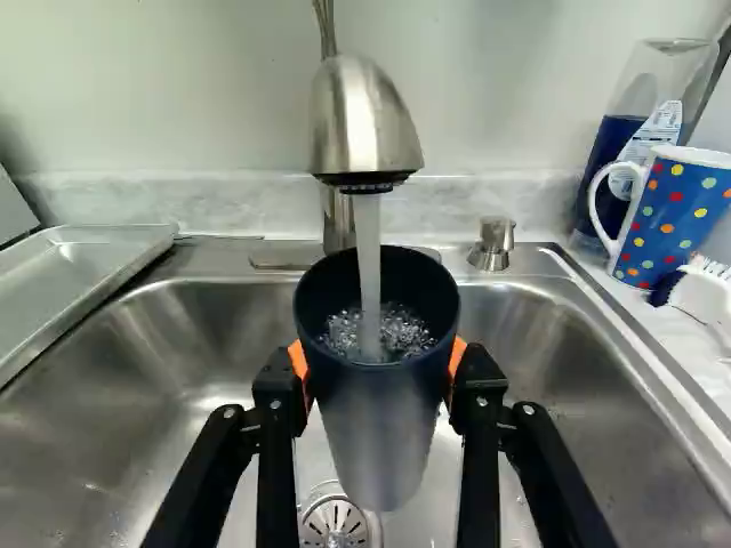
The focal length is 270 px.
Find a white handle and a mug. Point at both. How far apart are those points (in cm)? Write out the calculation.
White handle: at (612, 246), depth ≈ 32.5 cm
Mug: at (681, 193), depth ≈ 25.1 cm
Difference across the image ≈ 4.1 cm
Depth difference = 32.5 − 25.1 = 7.4 cm
Distance = √(difference across the image² + depth difference²) = √(4.1² + 7.4²) = 8.5 cm
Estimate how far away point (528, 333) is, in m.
0.337
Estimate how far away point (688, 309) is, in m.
0.283
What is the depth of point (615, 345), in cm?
25.1
